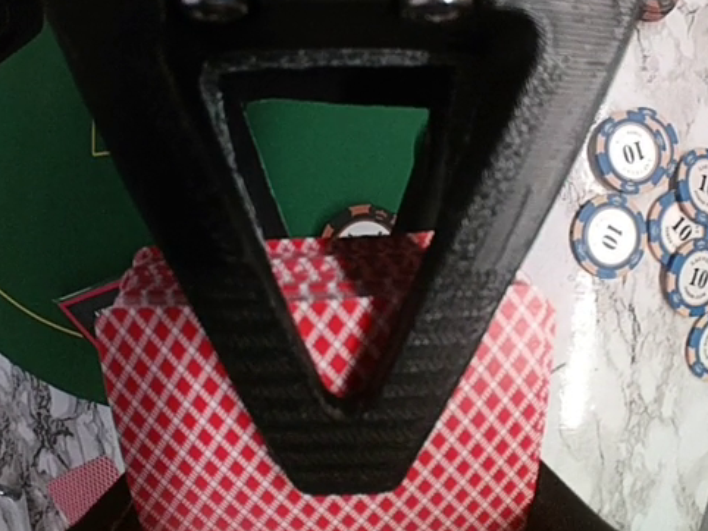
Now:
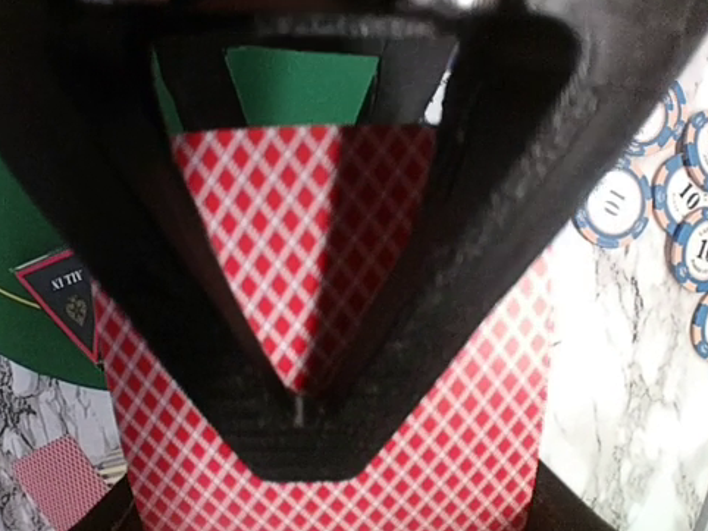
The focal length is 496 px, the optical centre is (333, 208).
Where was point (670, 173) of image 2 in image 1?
[664, 209]
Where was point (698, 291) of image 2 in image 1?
[691, 315]
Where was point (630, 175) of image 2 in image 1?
[626, 212]
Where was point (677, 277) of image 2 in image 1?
[672, 304]
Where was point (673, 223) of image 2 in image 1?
[667, 254]
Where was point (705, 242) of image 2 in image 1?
[697, 270]
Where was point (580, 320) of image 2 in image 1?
[582, 344]
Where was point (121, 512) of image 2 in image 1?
on the gripper
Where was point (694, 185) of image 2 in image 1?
[685, 218]
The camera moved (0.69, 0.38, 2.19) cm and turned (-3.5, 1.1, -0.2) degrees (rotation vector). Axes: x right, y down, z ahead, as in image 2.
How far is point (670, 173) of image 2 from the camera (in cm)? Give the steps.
In image 1: (664, 209)
Lens distortion: too large to triangulate
Depth: about 18.4 cm
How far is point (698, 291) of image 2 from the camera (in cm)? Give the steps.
In image 1: (691, 315)
Lens distortion: too large to triangulate
Depth: about 18.3 cm
